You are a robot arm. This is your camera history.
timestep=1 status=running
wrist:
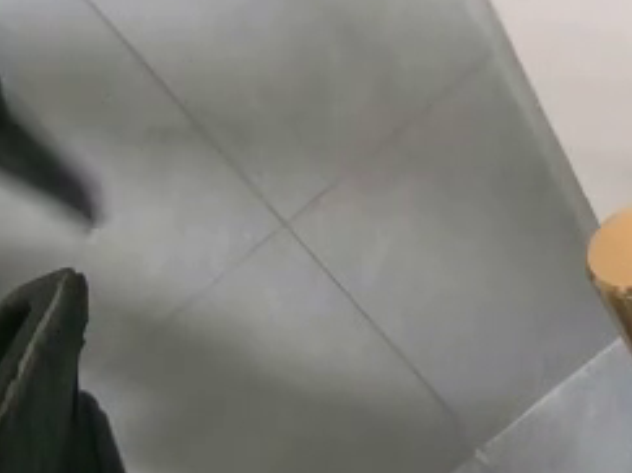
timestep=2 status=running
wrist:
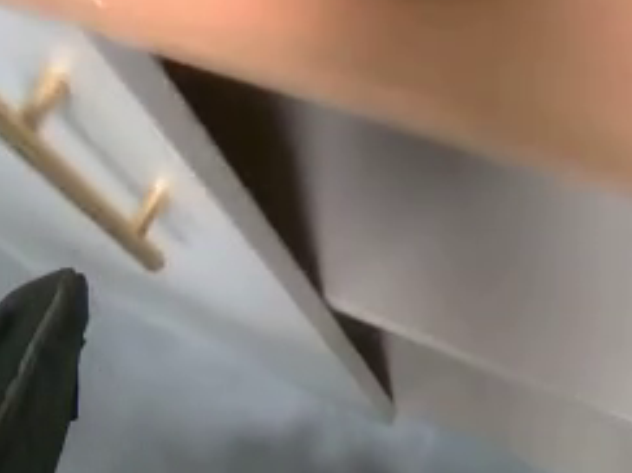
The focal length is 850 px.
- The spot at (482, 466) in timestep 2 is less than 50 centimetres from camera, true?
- No.
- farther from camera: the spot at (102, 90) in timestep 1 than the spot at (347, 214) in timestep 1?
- No.
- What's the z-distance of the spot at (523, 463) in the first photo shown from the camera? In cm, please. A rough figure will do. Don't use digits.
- Eighty-seven centimetres.
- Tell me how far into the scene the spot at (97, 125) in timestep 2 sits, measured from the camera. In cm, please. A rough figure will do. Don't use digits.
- Thirty-four centimetres.
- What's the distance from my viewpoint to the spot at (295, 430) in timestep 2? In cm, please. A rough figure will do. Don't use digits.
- Ninety-six centimetres.
